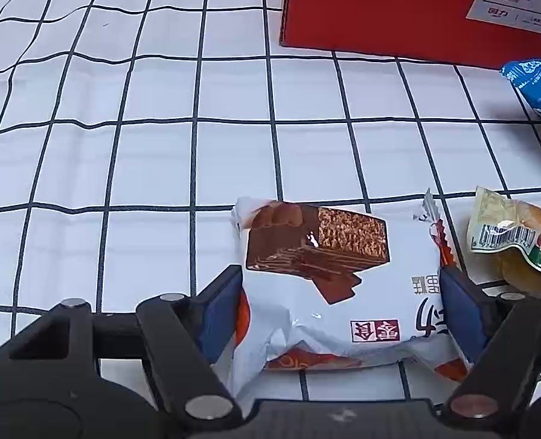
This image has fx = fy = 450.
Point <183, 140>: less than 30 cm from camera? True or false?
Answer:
True
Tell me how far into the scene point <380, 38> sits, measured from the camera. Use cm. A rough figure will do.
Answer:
The estimated depth of point <380, 38> from the camera is 23 cm.
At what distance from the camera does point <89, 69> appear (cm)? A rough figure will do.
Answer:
Along the camera's viewing axis, point <89, 69> is 22 cm out.
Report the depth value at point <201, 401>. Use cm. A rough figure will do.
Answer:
The estimated depth of point <201, 401> from the camera is 7 cm.
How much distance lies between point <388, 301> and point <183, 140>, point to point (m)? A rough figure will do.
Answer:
In the real scene, point <388, 301> and point <183, 140> are separated by 0.12 m, point to point.
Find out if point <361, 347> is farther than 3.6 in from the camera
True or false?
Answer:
True
